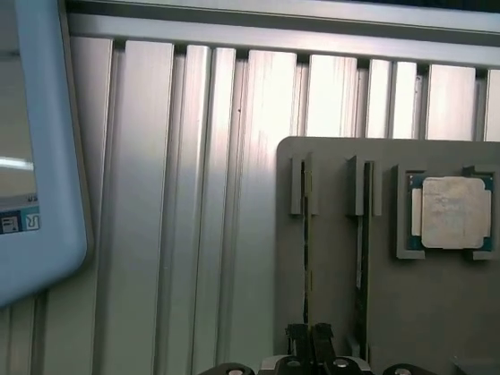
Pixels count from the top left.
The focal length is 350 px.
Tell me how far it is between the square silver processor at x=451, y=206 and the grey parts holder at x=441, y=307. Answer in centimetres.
Around 6.6 cm.
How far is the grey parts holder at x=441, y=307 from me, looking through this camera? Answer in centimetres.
It's roughly 22.4 cm from the lens.
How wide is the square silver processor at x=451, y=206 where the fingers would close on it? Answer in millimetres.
I'd say 48 mm.
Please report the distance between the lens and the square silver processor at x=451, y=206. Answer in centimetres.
Close to 21.1 cm.
